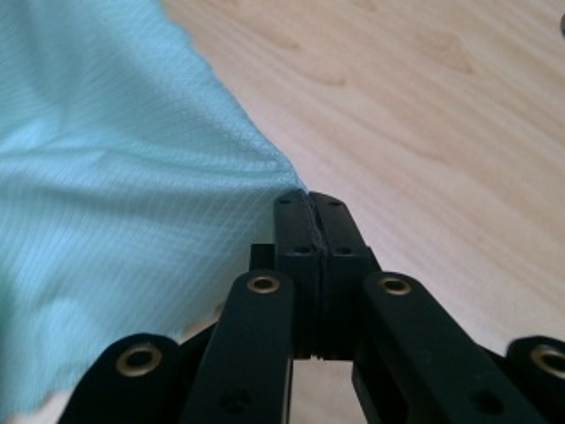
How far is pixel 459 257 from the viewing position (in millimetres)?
176

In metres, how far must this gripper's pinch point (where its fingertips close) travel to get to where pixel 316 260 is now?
0.034

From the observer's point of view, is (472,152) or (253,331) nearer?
(253,331)

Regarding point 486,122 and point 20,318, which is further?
point 486,122

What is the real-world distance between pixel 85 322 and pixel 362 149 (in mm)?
143

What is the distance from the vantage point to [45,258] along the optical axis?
14.1 centimetres

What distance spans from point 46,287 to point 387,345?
12.9 centimetres

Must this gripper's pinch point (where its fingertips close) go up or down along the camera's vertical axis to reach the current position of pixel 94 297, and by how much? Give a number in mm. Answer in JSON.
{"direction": "down", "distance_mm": 23}

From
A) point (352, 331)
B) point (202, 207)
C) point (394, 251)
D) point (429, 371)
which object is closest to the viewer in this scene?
point (429, 371)

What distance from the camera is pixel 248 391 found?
49mm

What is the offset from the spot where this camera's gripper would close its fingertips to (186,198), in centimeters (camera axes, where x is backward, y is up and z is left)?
(-1.3, 1.3, 3.8)

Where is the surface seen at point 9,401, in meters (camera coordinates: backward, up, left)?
(-0.119, -0.061, 0.087)

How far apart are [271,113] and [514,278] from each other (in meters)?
0.138

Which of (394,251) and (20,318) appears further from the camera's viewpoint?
(394,251)

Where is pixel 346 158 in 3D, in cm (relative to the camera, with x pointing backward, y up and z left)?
(-18.8, 2.6, -3.1)

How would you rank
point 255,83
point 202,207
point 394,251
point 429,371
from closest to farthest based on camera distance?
point 429,371, point 202,207, point 394,251, point 255,83

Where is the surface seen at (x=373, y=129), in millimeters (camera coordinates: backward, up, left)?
(-196, 42, -46)

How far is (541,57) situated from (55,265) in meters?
0.280

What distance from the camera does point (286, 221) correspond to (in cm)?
9.1

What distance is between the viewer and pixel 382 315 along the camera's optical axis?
65 mm

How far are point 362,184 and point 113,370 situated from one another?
14.7 centimetres

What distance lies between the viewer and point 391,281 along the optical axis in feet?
0.246

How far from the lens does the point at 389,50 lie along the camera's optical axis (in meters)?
0.219

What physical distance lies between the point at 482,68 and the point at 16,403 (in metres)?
0.267

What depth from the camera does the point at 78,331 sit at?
136mm

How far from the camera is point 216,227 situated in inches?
4.92

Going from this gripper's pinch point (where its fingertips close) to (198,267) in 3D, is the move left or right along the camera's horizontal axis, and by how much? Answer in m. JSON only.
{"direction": "left", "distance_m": 0.036}
